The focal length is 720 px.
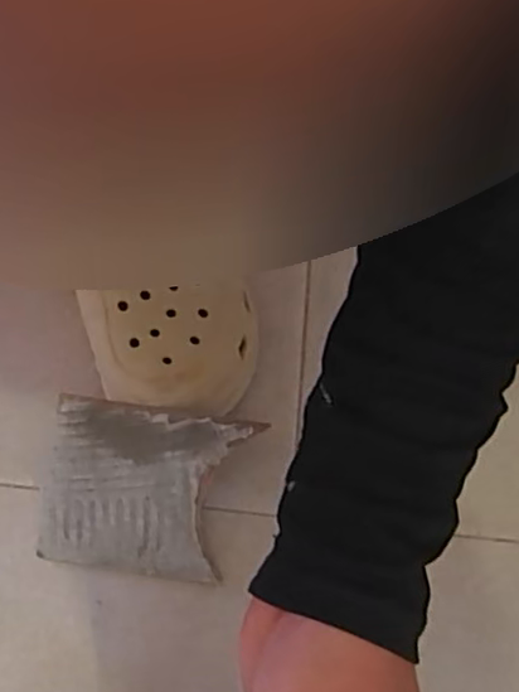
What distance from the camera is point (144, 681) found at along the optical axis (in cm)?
41.4

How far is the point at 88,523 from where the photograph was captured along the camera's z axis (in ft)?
1.45

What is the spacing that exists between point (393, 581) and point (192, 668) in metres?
0.22

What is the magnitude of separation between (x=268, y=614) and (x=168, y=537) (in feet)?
0.62

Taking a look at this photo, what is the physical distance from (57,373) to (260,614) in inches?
11.27

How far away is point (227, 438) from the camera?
1.454ft

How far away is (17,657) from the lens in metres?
0.41

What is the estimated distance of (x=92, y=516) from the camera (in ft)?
1.45

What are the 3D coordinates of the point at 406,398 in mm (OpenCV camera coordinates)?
(52, 21, 276)

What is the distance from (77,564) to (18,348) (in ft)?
0.54

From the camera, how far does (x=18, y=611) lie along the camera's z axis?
424 millimetres

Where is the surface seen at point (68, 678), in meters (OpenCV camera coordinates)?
(-0.117, 0.205, 0.410)

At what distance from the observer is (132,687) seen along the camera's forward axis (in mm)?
411

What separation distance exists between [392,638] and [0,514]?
0.30 m

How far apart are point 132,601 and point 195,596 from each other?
4.1 cm

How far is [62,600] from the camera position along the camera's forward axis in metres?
0.43

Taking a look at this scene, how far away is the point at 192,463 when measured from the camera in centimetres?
44.2

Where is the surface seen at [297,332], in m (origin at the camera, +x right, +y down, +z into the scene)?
(0.025, -0.007, 0.547)
